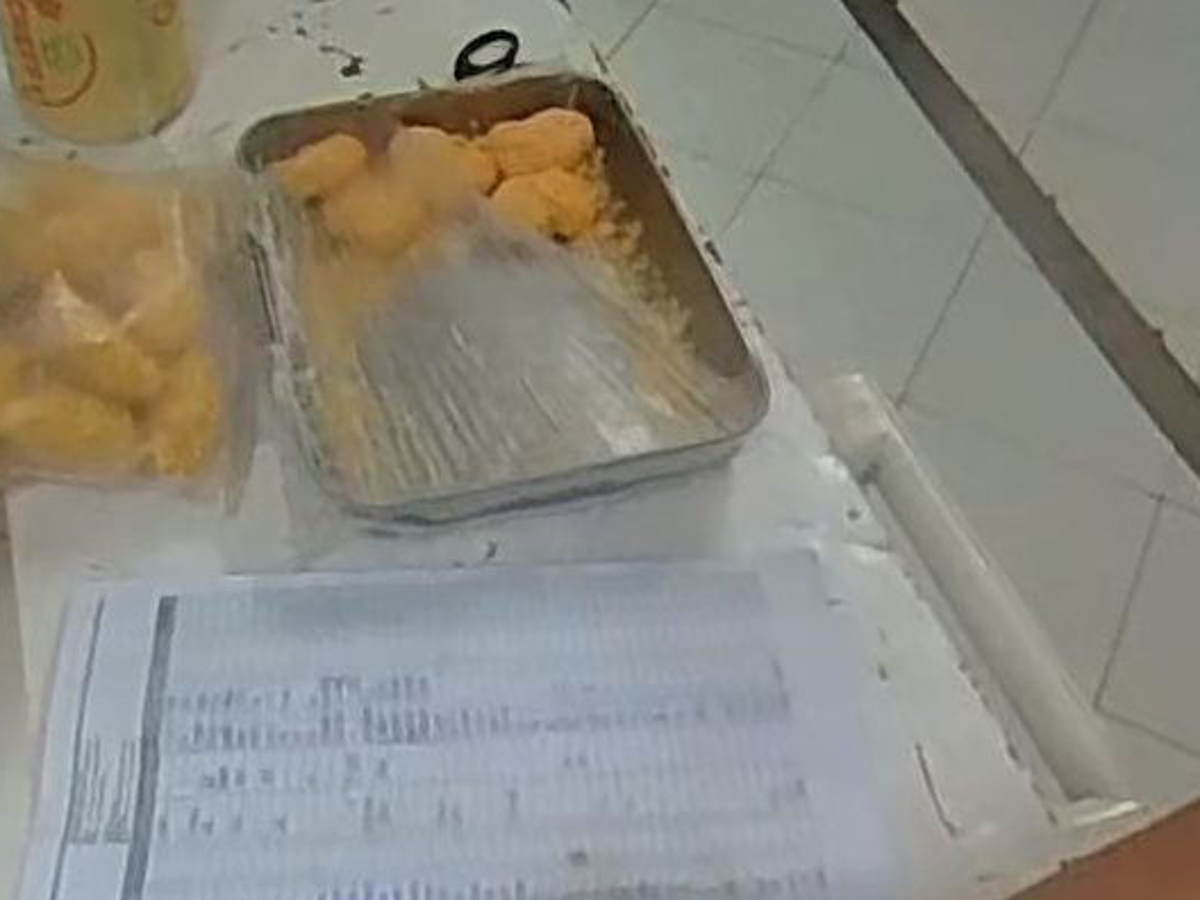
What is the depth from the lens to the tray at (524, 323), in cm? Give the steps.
Edges: (274, 337), (704, 252)
Actual span parallel to the image plane ≈ 20.3 cm
Span in the image = √((704 − 274)² + (337 − 252)²) = 438 px
Focal length ≈ 1530 px
Depth = focal length × actual span ÷ span in the image = 1530 × 20.3 ÷ 438 = 70.9 cm
